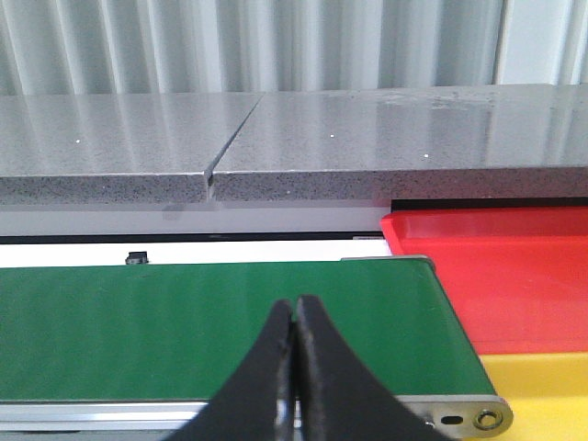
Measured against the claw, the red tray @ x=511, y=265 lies right.
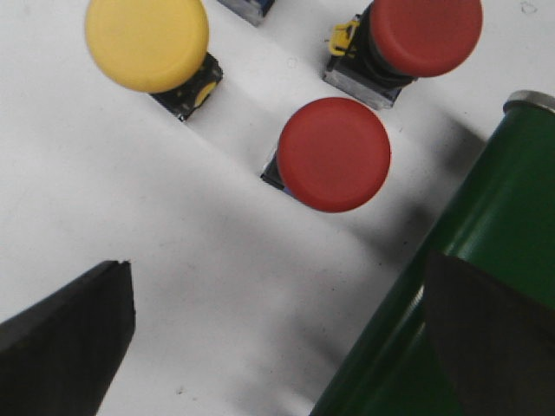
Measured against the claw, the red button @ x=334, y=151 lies right.
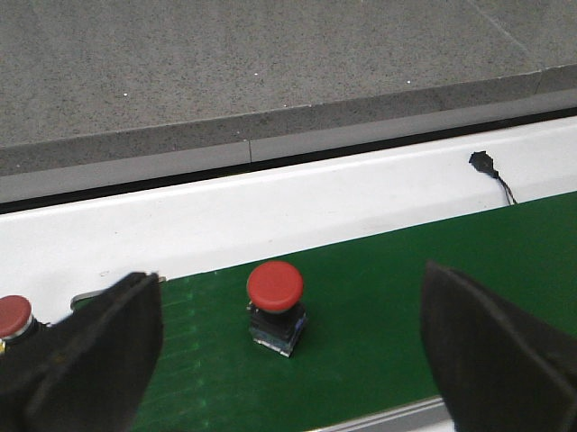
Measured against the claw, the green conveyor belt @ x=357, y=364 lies right.
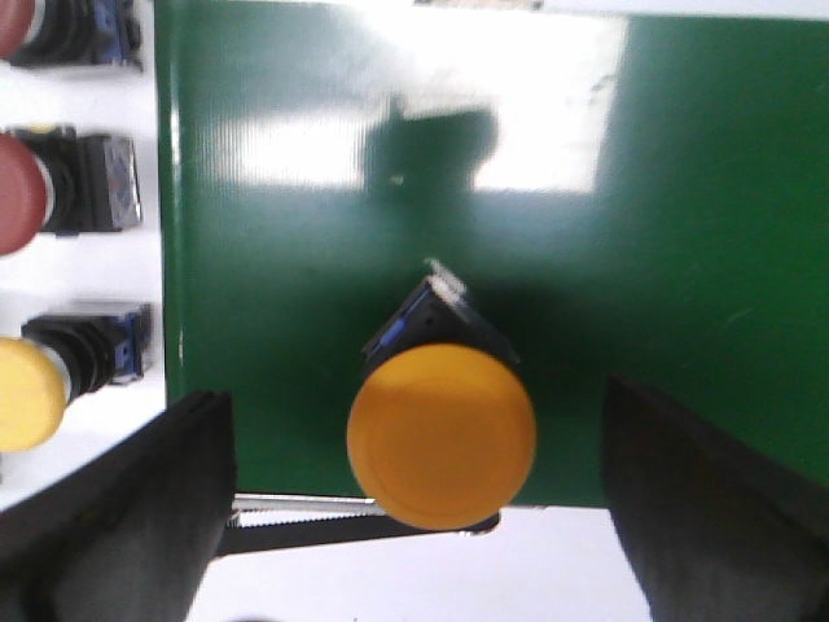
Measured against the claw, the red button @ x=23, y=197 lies left.
